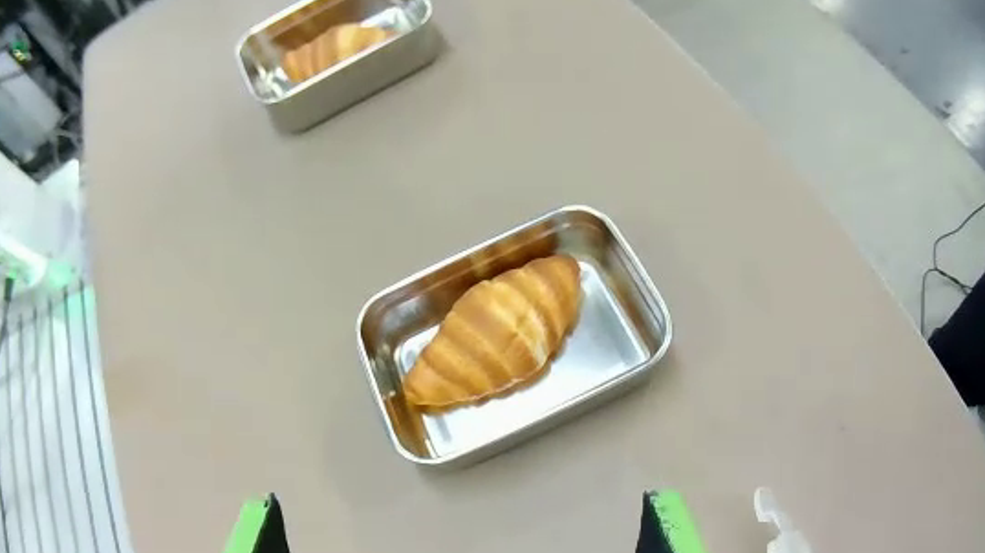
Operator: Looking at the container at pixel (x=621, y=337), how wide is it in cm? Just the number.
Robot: 12.6
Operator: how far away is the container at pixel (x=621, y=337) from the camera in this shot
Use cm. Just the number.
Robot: 43.4
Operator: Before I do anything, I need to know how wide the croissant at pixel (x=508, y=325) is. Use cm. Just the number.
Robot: 6.9
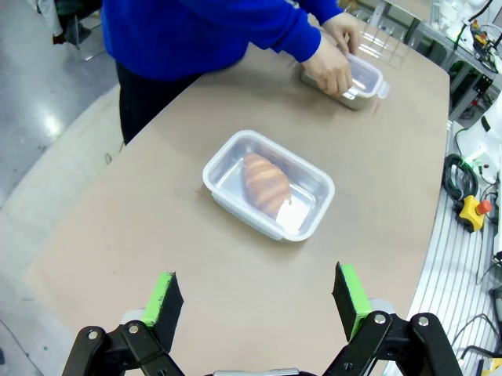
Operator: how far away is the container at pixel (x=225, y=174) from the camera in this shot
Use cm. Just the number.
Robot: 49.5
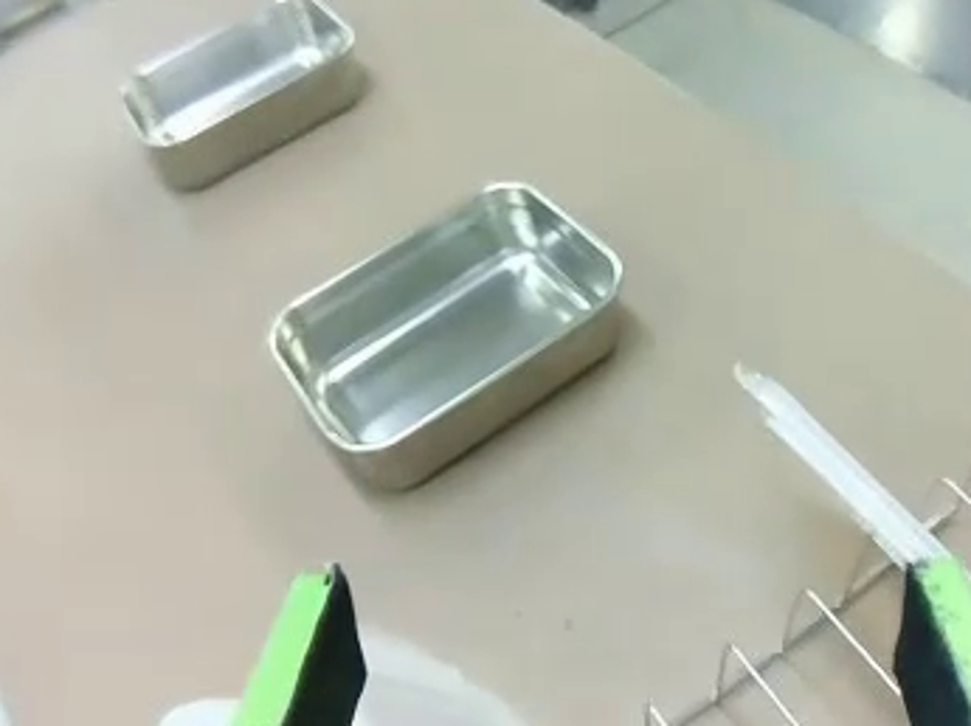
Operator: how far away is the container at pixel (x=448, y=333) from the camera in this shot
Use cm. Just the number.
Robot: 61.8
